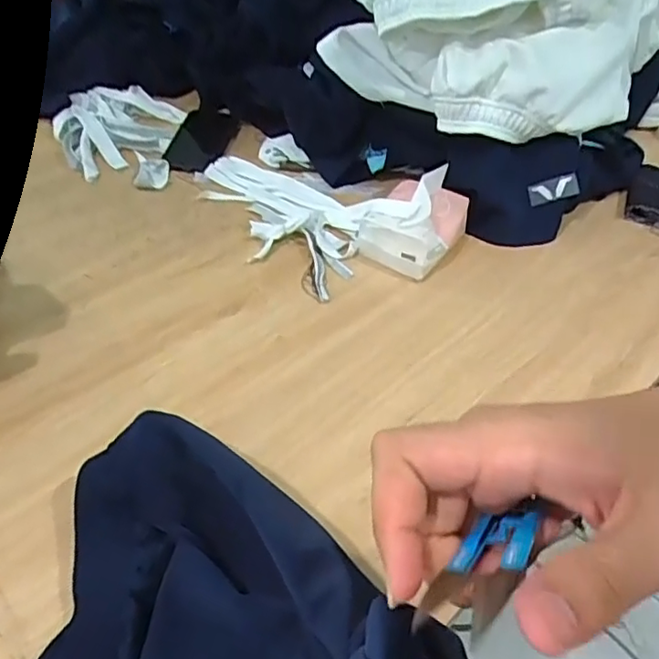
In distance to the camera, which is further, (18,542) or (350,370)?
(350,370)

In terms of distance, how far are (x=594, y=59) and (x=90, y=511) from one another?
772 millimetres

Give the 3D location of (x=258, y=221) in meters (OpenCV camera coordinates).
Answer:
(-0.090, -0.138, 0.771)

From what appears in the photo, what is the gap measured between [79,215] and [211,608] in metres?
0.557

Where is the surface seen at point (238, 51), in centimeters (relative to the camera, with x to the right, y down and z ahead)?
(-12.9, -39.6, 86.3)

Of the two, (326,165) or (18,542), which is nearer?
(18,542)

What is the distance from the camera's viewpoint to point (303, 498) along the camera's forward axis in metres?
0.498

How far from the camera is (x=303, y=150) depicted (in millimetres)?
852

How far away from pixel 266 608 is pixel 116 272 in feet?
1.442

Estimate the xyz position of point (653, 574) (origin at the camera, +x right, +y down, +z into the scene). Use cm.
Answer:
(9.9, 7.5, 18.6)

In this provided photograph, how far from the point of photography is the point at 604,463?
204 mm

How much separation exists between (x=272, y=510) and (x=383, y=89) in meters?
0.560

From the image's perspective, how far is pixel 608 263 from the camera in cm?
73.3

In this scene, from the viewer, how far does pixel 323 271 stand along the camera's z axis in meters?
0.699

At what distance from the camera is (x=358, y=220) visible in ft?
2.469

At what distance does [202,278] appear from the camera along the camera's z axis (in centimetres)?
68.8

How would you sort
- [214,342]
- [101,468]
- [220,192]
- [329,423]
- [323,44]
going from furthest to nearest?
[220,192] → [323,44] → [214,342] → [329,423] → [101,468]

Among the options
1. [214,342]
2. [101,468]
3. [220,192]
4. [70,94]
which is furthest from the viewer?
[70,94]

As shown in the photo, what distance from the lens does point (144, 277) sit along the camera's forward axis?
69.1cm

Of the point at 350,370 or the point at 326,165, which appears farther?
the point at 326,165

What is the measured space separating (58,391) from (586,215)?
2.228 ft

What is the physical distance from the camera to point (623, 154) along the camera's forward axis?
32.26 inches

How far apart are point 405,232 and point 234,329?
221 mm
